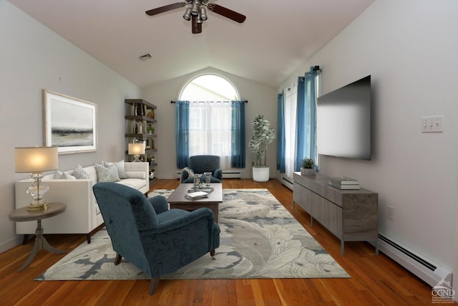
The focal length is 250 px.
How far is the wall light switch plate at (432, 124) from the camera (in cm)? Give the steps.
Endpoints: (421, 124), (443, 124)
Actual span ~ 17.7 cm
Span in pixels = 443 - 421 = 22 px
Distance = focal length * actual span / span in pixels = 250 * 17.7 / 22 = 201.1 cm
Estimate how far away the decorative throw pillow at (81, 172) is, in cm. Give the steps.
Endpoints: (75, 167), (88, 178)
Actual span ~ 23.9 cm
Span in pixels = sqrt((88 - 75)**2 + (178 - 167)**2) = 17 px
Distance = focal length * actual span / span in pixels = 250 * 23.9 / 17 = 351.5 cm
